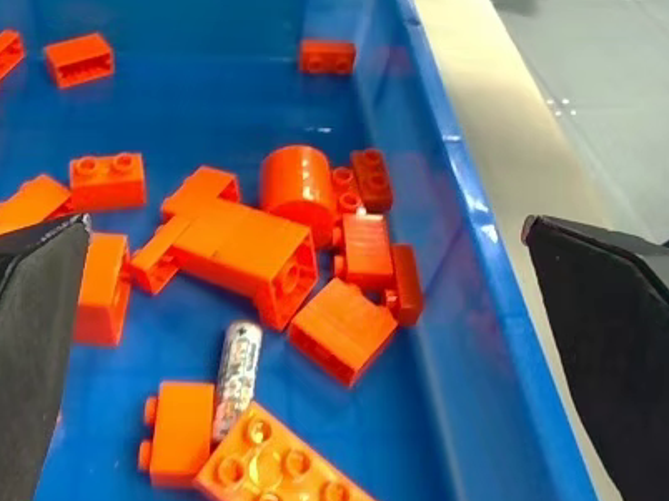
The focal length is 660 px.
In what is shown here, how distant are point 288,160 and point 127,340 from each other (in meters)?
0.094

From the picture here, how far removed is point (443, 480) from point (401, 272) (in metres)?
0.074

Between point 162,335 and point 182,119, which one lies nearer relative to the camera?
point 162,335

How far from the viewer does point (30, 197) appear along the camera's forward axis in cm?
24.9

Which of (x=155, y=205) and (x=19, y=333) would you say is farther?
(x=155, y=205)

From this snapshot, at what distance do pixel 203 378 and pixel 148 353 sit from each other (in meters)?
0.022

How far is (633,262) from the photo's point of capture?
8.1 cm

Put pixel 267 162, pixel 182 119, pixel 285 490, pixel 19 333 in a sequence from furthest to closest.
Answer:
pixel 182 119 > pixel 267 162 > pixel 285 490 > pixel 19 333

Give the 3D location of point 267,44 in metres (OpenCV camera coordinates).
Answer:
(-0.036, -0.110, 0.344)

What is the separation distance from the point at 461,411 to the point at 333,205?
0.091m

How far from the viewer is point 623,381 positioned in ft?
0.273

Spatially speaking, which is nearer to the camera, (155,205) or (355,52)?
(155,205)

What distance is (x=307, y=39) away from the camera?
34.6cm

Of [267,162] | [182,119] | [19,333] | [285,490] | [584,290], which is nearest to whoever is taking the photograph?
[19,333]

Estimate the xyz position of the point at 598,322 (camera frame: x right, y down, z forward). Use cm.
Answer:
(3.3, 0.9, 8.8)

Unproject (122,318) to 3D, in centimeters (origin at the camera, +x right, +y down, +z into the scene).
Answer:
(-7.8, 2.5, 23.7)

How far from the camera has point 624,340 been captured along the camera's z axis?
0.083 meters

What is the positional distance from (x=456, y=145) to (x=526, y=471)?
115 millimetres

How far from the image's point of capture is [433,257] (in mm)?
247

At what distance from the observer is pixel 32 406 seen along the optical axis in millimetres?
75

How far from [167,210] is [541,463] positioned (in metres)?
0.158

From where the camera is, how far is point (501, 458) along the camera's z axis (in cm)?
19.6

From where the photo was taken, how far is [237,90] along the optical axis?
12.95 inches
